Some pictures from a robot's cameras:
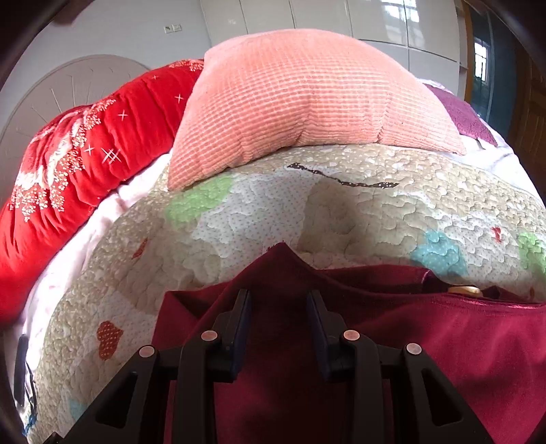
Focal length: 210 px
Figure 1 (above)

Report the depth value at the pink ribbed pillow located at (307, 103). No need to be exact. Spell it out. One hundred eighty-two millimetres.
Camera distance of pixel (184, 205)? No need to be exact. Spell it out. Two hundred twenty-six millimetres.
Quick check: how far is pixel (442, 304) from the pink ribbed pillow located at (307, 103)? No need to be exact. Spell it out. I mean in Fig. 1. Two hundred eighteen millimetres.
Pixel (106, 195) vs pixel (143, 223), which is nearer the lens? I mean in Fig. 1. Pixel (143, 223).
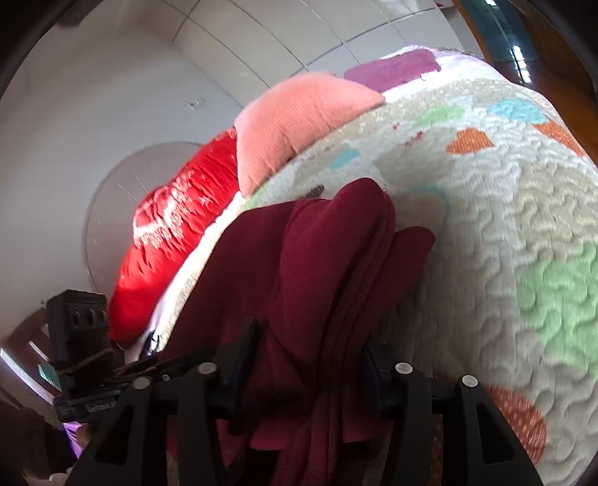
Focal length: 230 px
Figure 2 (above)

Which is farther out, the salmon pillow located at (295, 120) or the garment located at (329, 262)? The salmon pillow.
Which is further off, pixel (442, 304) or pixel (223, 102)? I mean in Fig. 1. Pixel (223, 102).
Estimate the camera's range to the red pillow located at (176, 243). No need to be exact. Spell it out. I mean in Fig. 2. Six hundred six millimetres.
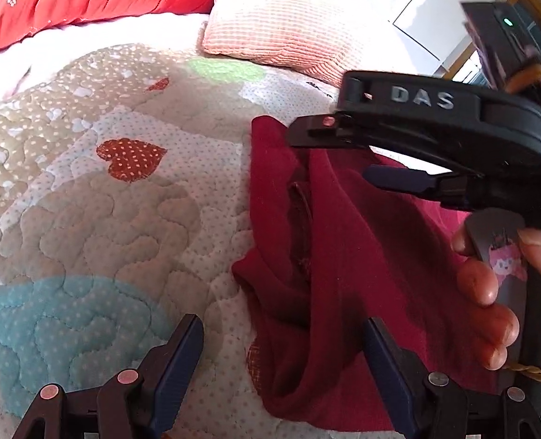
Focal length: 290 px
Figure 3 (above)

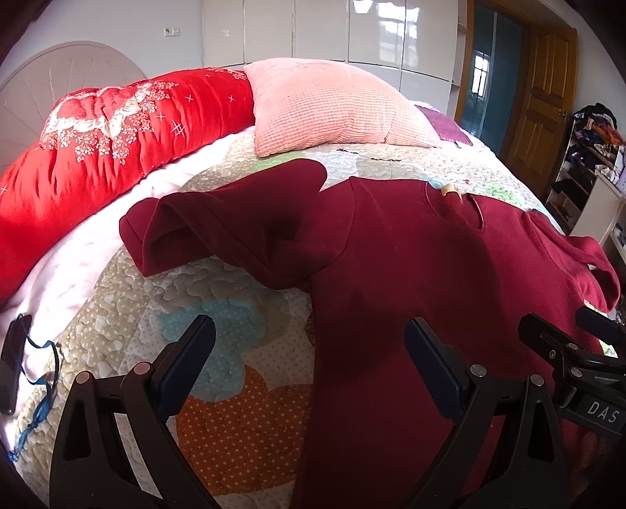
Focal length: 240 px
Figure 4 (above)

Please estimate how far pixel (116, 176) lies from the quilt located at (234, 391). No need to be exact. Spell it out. Three hundred seventy-nine millimetres.
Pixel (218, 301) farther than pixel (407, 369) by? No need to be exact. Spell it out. Fifty-three millimetres.
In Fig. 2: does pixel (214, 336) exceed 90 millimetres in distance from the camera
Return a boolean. True
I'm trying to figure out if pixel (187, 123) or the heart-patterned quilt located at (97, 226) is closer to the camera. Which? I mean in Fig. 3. The heart-patterned quilt located at (97, 226).
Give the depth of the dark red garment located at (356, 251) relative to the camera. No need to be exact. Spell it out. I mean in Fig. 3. One hundred thirty-nine millimetres.
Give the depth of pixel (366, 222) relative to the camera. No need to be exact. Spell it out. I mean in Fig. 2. One hundred twenty-five millimetres.
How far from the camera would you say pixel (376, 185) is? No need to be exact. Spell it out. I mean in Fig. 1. One hundred eighty-nine millimetres.
